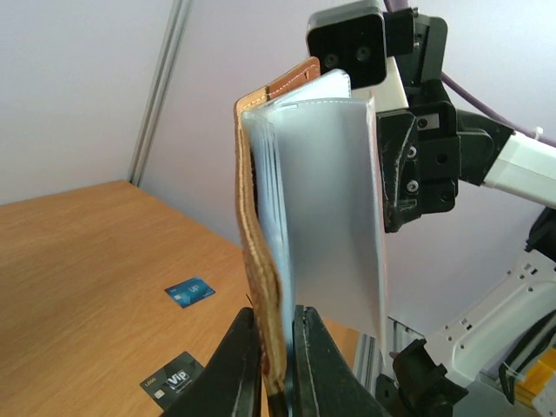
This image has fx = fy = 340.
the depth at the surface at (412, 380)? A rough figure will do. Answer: Roughly 46 cm
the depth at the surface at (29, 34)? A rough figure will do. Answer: Roughly 53 cm
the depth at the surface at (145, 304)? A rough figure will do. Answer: Roughly 55 cm
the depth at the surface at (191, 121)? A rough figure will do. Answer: Roughly 85 cm
